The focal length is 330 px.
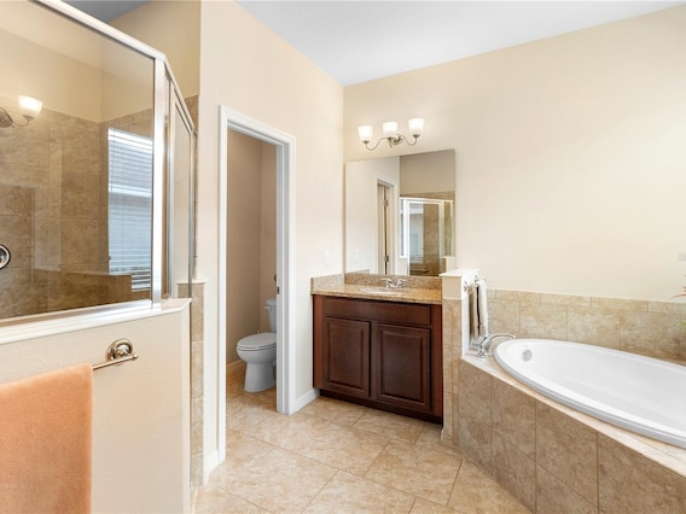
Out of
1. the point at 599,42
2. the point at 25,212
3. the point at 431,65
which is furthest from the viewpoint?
the point at 431,65

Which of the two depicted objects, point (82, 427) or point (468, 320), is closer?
point (82, 427)

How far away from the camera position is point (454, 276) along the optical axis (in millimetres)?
2072

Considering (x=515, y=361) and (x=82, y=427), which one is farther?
(x=515, y=361)

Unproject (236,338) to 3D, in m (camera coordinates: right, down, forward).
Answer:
(-1.11, 0.84, 3.39)

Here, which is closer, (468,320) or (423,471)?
(423,471)

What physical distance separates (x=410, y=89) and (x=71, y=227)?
2665mm

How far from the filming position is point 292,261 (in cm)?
248

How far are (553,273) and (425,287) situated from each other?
920mm

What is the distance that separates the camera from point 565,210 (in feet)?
7.75

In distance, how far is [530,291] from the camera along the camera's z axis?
8.07 ft

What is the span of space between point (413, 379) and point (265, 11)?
2639 mm

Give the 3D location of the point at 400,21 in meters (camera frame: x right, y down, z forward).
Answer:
(0.38, -1.57, 2.21)

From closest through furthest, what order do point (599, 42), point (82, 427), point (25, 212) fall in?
point (82, 427)
point (25, 212)
point (599, 42)

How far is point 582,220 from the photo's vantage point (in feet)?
7.60

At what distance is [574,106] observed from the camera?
2.33m

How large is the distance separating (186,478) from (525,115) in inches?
118

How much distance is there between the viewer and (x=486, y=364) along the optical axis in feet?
6.47

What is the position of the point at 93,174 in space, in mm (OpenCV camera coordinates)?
(-1485, -492, 1933)

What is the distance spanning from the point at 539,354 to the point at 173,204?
235cm

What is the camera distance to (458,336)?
2.09 m

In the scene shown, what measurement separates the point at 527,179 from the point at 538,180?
0.07m

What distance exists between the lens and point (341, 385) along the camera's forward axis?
8.65 ft
